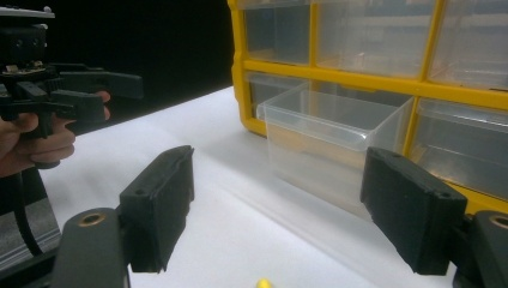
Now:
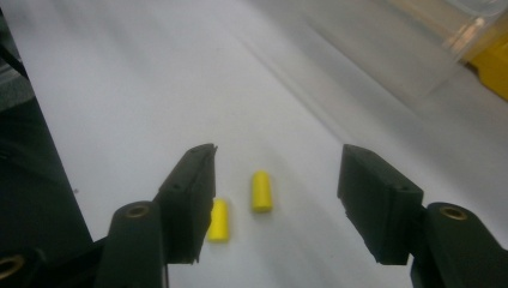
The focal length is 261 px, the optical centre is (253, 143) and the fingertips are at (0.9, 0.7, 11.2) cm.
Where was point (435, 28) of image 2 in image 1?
[356, 165]
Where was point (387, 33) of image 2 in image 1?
[331, 173]
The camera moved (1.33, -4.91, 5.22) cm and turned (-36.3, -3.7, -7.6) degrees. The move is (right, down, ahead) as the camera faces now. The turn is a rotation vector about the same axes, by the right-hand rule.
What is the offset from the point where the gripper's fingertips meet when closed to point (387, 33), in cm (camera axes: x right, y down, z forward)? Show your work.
In image 1: (331, 173)
Lens distortion: small
Without the rotation = (331, 173) rotated by (36.3, 3.7, 7.6) degrees = (369, 7)
Disparity in y = 7 − 33 = -26 px
Pixels from centre = 7 − 143 = -136 px
Depth = (focal length × move down − pixels from centre × move ahead) / disparity = (261 × (-4.91) − (-136) × 5.22) / (-26) = (-1281.51 − (-709.92)) / (-26) = -571.59 / (-26) = 22.0 cm
Right of the camera ≈ 11.4 cm
Down from the camera ≈ -9.4 cm
From the fingertips = (right, down, depth) − fingertips = (11.4, -9.4, 22.0) − (0.9, 0.7, 11.2) = (10.5, -10.1, 10.8) cm
Between the fingers? no
